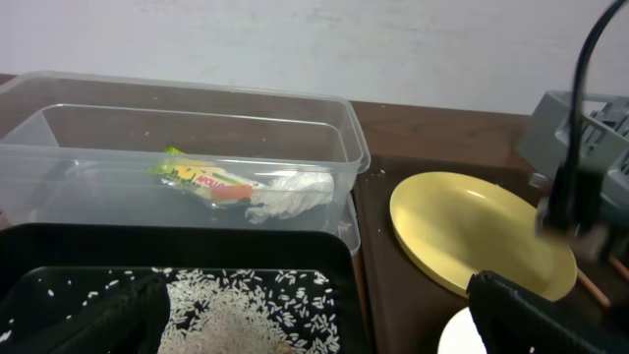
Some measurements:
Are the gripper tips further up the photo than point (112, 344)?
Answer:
Yes.
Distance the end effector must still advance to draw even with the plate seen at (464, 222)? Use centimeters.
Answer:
Along where the gripper points, the separation between its tips and the plate seen at (464, 222) is 23.2 centimeters.
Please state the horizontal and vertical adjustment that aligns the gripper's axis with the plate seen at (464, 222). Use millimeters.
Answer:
The in-plane displacement from the gripper axis to the plate seen at (464, 222) amounts to 168 millimeters to the right and 133 millimeters down.
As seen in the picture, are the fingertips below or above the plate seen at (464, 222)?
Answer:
In the picture, the fingertips are below the plate seen at (464, 222).
